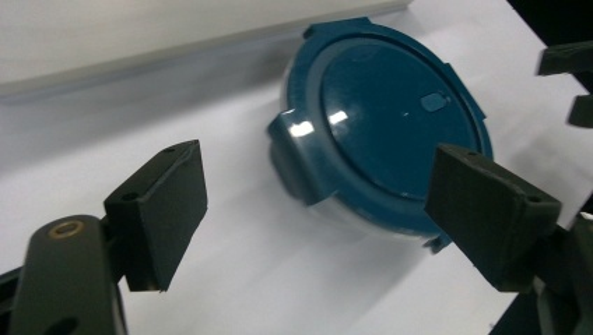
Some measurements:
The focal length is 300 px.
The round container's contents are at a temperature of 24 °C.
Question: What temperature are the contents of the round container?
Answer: 24 °C

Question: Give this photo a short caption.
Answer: Gripper over a blue-lidded container

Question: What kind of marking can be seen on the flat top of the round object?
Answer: It has a raised circular ridge and a small molded shape near one edge.

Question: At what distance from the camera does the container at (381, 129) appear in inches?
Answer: Approx. 6.8 inches.

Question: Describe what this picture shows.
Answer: A round container with a dark blue lid sits on a white surface between the black jaws of a gripper.

